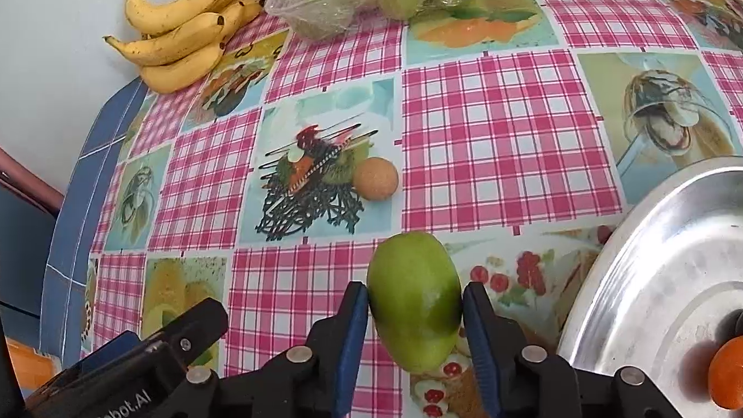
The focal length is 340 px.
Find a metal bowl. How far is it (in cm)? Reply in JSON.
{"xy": [655, 279], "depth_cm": 13.6}
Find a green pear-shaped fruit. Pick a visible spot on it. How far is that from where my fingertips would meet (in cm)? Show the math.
Where the fingertips would meet: at (414, 297), depth ≈ 12.9 cm
Green pear-shaped fruit: at (414, 292), depth ≈ 10.3 cm
Forward = object depth − fingertip depth = 10.3 − 12.9 = -2.6 cm
Right of the fingertips ≈ 0.0 cm
Down from the fingertips ≈ -0.9 cm
Distance = √(forward² + right² + down²) = √((-2.6)² + 0.0² + (-0.9)²) = 2.8 cm
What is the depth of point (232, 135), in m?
0.259
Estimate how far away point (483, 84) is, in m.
0.210
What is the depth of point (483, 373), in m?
0.083
